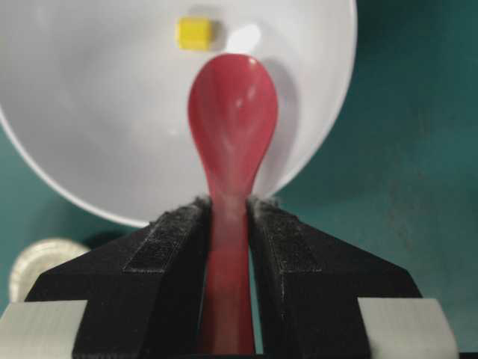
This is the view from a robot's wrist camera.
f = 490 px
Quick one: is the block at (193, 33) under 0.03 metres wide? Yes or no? Yes
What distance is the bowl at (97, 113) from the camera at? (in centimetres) Roughly 22.5 centimetres
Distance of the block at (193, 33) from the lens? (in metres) Roughly 0.217 metres
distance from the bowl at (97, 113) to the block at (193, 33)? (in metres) Roughly 0.058 metres
